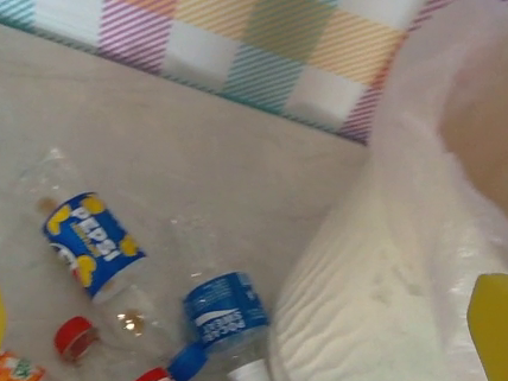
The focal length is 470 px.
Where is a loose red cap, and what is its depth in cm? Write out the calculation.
Pixel: (76, 337)
Edge pixels: (61, 326), (86, 350)
Apparent span = √((86 - 61)² + (350 - 326)²) = 35 px
Physical span ≈ 2.7 cm
Distance = focal length × physical span / apparent span = 470 × 2.7 / 35 = 36.3 cm
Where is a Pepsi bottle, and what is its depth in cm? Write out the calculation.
Pixel: (91, 245)
Edge pixels: (87, 293), (139, 248)
Apparent span = √((139 - 87)² + (293 - 248)²) = 69 px
Physical span ≈ 5.3 cm
Distance = focal length × physical span / apparent span = 470 × 5.3 / 69 = 36.1 cm
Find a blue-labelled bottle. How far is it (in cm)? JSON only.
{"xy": [226, 309], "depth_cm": 37.0}
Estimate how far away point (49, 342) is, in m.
0.37
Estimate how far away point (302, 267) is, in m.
0.35
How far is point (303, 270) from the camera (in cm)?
34.6
